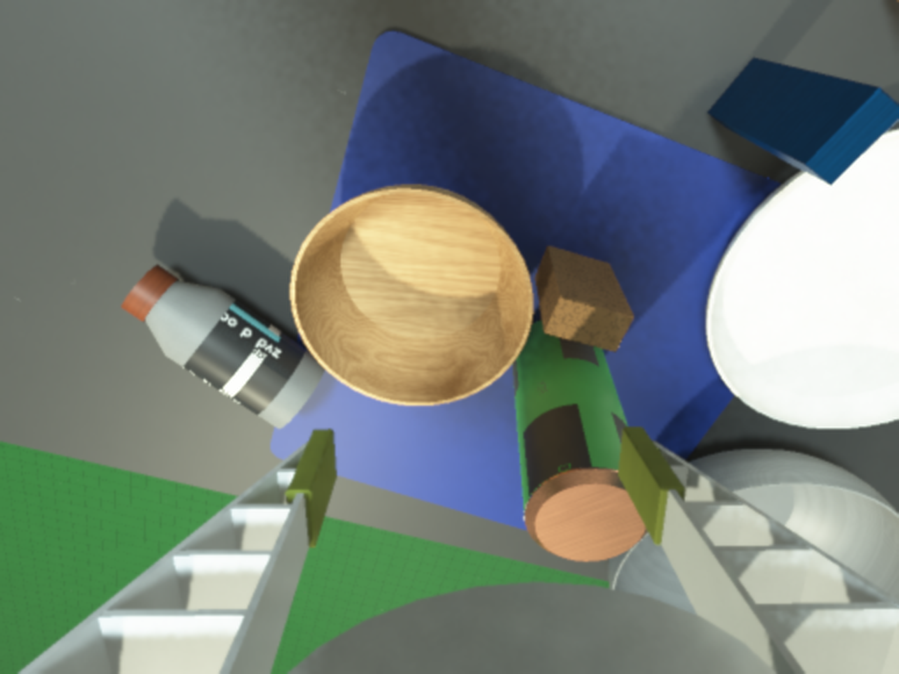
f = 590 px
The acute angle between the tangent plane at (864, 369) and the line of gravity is 90°.
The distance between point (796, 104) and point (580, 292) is 4.4 inches.
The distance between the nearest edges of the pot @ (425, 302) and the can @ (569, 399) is 0.4 inches.
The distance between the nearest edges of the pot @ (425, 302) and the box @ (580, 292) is 0.2 inches.
